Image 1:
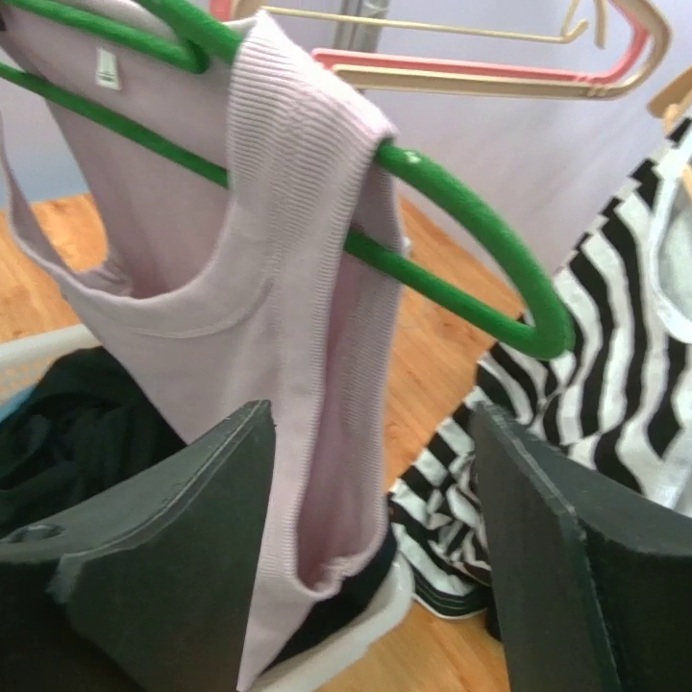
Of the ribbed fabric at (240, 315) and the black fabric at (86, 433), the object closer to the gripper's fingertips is the ribbed fabric.
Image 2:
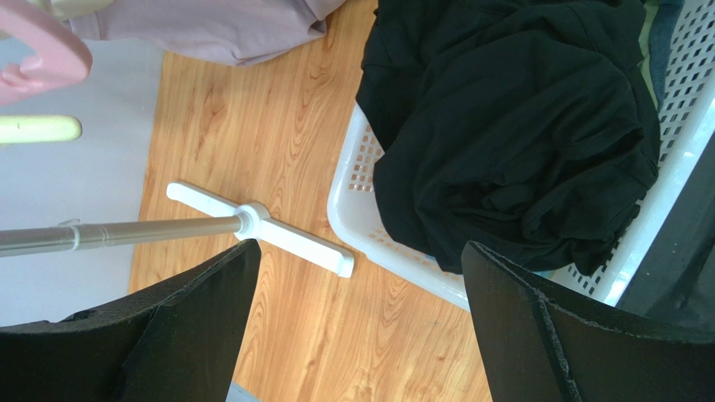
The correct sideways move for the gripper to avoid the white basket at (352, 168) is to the right.
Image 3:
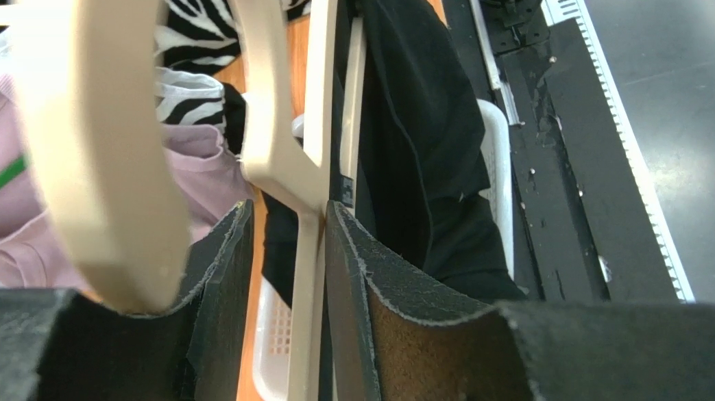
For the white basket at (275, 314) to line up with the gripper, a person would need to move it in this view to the right.
